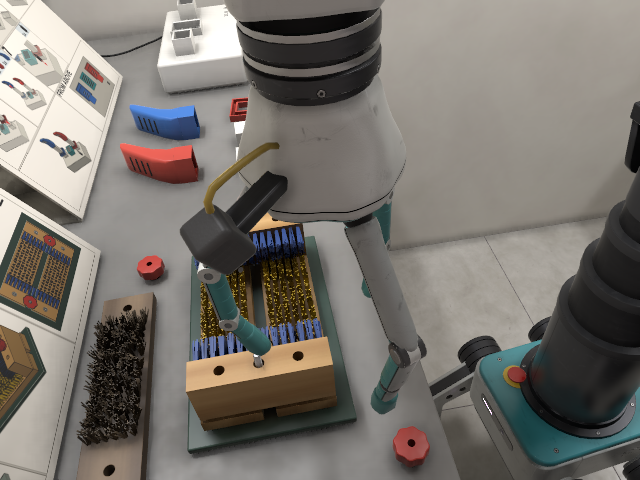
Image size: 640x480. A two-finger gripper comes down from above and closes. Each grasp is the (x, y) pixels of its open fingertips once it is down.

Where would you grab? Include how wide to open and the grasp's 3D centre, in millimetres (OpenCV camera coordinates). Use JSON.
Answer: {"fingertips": [[380, 444], [441, 458]], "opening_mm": 52, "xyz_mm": [76, 178, 428]}

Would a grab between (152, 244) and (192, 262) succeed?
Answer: No

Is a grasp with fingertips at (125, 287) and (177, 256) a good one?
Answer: Yes

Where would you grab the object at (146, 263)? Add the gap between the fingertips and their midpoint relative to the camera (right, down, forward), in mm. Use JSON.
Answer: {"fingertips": [[131, 281], [173, 263]], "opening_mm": 51, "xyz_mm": [-197, 38, 599]}

